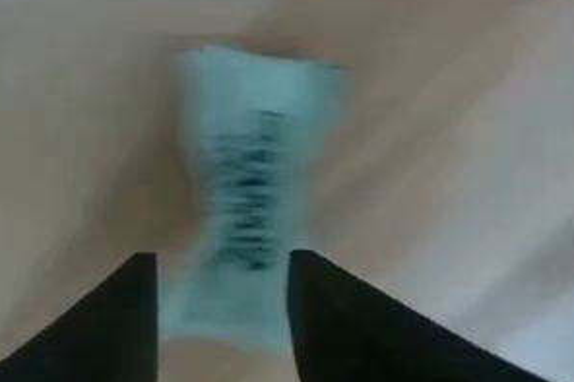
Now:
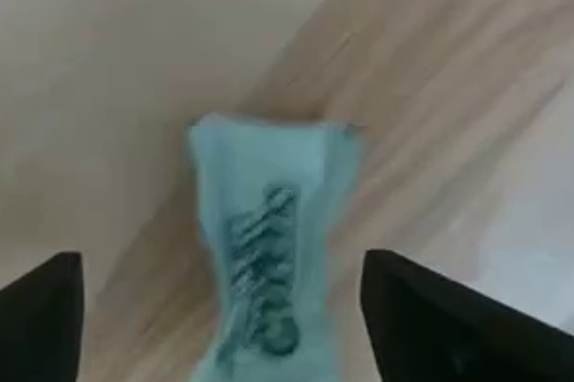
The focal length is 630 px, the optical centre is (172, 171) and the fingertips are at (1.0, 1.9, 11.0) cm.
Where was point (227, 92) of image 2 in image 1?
[219, 21]
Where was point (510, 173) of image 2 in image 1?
[482, 113]
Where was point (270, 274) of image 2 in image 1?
[253, 195]
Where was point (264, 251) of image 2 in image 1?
[248, 173]
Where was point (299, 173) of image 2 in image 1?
[285, 104]
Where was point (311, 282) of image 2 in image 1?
[291, 205]
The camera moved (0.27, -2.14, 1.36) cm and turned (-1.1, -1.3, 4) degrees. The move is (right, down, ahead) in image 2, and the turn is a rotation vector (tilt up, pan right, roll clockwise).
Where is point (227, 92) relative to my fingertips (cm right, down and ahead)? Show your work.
In image 1: (219, 21)
Lens distortion: small
With the camera's turn undone = (219, 21) rotated by (1.1, 1.3, -4) degrees = (223, 4)
Disparity in y = 4 - 92 = -88 px
Pixels from centre = 4 - 171 = -167 px
Depth = (focal length × move down - pixels from centre × move ahead) / disparity = (630 × (-2.14) - (-167) × 1.36) / (-88) = (-1348.2 - (-227.12)) / (-88) = -1121.08 / (-88) = 12.7 cm
Right of the camera = (x - centre x) × depth / focal length = (227 - 172) × 12.7 / 630 = 1.1 cm
Down from the camera = (y - centre y) × depth / focal length = (92 - 171) × 12.7 / 630 = -1.6 cm
Offset = (right, down, depth) - fingertips = (1.1, -1.6, 12.7) - (1.0, 1.9, 11.0) = (0.1, -3.5, 1.7) cm
Between the fingers? no
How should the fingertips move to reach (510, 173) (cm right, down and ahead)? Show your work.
In image 1: (482, 113)
Lens distortion: small
With the camera's turn undone = (482, 113) rotated by (1.1, 1.3, -4) degrees = (495, 78)
Disparity in y = 78 - 173 = -95 px
Pixels from centre = 78 - 171 = -93 px
Depth = (focal length × move down - pixels from centre × move ahead) / disparity = (630 × (-2.14) - (-93) × 1.36) / (-95) = (-1348.2 - (-126.48)) / (-95) = -1221.72 / (-95) = 12.9 cm
Right of the camera = (x - centre x) × depth / focal length = (510 - 172) × 12.9 / 630 = 6.9 cm
Down from the camera = (y - centre y) × depth / focal length = (173 - 171) × 12.9 / 630 = 0.0 cm
Offset = (right, down, depth) - fingertips = (6.9, 0.0, 12.9) - (1.0, 1.9, 11.0) = (5.9, -1.9, 1.9) cm
Between the fingers? no
